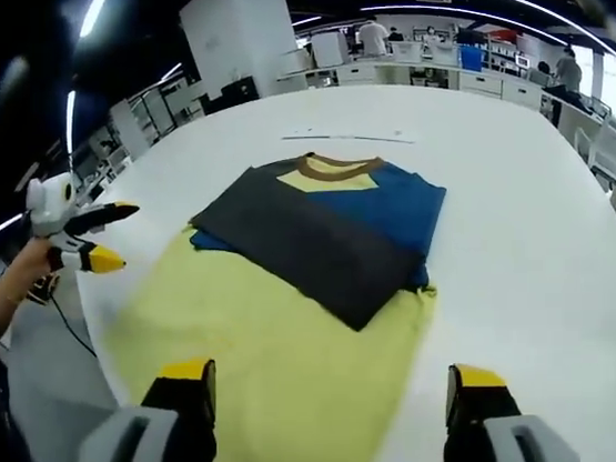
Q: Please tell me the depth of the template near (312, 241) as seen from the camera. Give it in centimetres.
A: Around 24.1 cm.
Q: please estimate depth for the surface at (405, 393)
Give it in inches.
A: That's 4.7 in.
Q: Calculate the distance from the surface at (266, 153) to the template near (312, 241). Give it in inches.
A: Best guess: 11.9 in.
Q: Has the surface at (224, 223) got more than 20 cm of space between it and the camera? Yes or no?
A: Yes.
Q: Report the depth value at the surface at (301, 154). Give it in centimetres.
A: I'd estimate 41.9 cm.
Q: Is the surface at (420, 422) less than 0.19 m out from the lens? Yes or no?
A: Yes.
